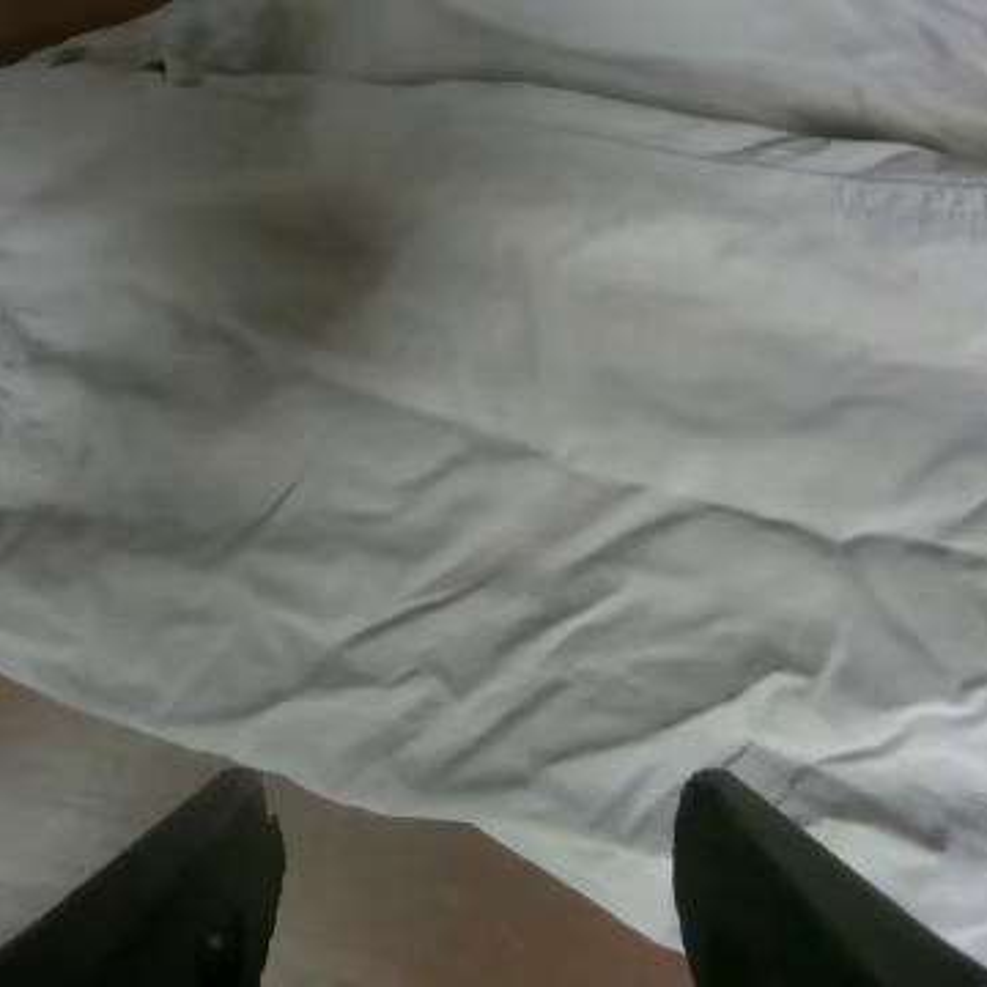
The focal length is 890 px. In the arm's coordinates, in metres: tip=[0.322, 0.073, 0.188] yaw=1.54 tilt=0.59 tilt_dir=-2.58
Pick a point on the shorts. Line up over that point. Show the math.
Shorts: at (508, 467)
Going straight down, the gripper lands at: (698, 635)
Gap right in the image ~ -0.063 m
Gap up in the image ~ 0.054 m
Image right, in the arm's axes = (cos(yaw), sin(yaw)) = (cos(1.54), sin(1.54)) = (0.031, 1.000)
Image up, in the arm's axes = (-sin(yaw), cos(yaw)) = (-1.000, 0.031)
Move = gap right * image right + gap up * image up = -0.063 * (0.031, 1.000) + 0.054 * (-1.000, 0.031) = (-0.056, -0.061) m
New position = tip + move = (0.322, 0.073) + (-0.056, -0.061) = (0.266, 0.012) m
Length of the move = sqrt((-0.056)**2 + (-0.061)**2) = 0.083 m
Lined up before the move (within 0.02 m)? 0.083 >= 0.02, so no
